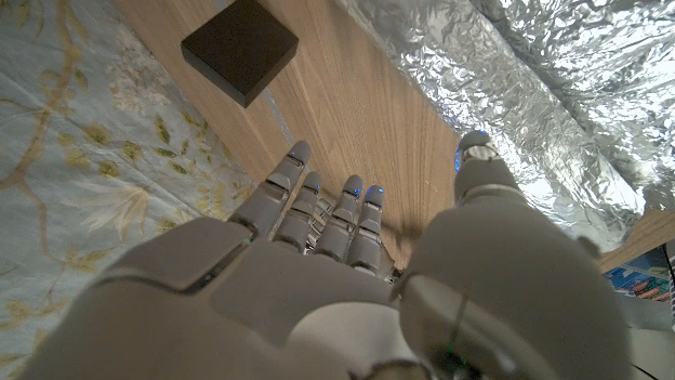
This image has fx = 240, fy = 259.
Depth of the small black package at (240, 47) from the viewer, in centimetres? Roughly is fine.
Approx. 24 cm.
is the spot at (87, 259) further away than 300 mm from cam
Yes.
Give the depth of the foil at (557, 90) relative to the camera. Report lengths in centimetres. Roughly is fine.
Approx. 18 cm.
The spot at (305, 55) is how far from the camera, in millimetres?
Approx. 278 mm.
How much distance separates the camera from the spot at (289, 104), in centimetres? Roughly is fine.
Approx. 36 cm.
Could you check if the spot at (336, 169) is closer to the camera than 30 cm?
No.
